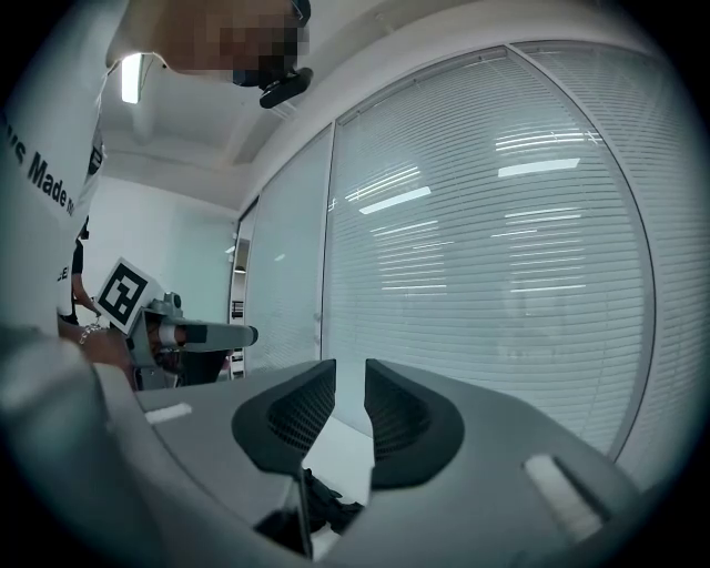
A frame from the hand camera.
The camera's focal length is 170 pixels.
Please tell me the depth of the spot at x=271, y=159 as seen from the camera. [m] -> It's about 1.743 metres away.
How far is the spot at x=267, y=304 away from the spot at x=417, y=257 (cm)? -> 110.7 centimetres or so.
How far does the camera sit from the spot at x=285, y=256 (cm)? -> Roughly 106.5 centimetres from the viewpoint.
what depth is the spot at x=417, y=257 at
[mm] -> Roughly 494 millimetres.
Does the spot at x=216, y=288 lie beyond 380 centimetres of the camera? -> no
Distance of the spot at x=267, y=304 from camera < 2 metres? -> yes
